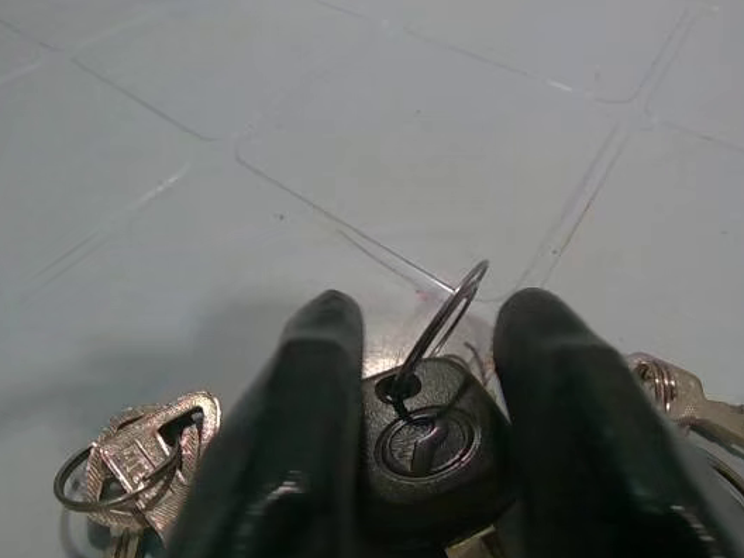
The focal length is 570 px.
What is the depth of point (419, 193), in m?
0.16
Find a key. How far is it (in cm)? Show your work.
Position in the image: (434, 486)
Endpoints: (361, 510), (513, 488)
Size in pixels = √((513 - 361)² + (510 - 488)²) = 154 px
Physical size ≈ 2.4 cm
Distance from the camera = focal length × physical size / size in pixels = 570 × 2.4 / 154 = 8.9 cm
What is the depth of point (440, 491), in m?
0.09
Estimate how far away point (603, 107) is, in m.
0.19
